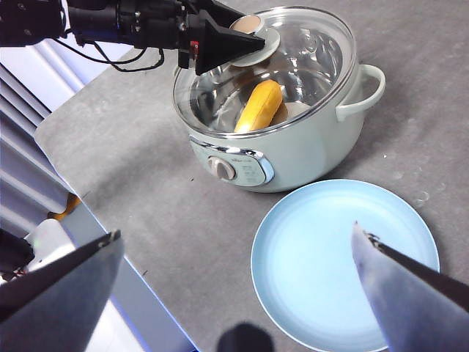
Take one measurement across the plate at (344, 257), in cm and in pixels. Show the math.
True size: about 20.1 cm
Opposite edges: (289, 336), (388, 190)
Apparent size = sqrt((388 - 289)^2 + (336 - 190)^2) = 176 px
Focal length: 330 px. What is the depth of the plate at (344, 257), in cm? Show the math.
Depth = focal length * true size / apparent size = 330 * 20.1 / 176 = 37.7 cm
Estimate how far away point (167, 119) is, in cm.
65.5
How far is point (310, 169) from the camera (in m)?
0.41
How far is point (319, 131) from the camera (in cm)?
37.5
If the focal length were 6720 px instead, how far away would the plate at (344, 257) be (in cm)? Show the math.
Depth = focal length * true size / apparent size = 6720 * 20.1 / 176 = 767.5 cm
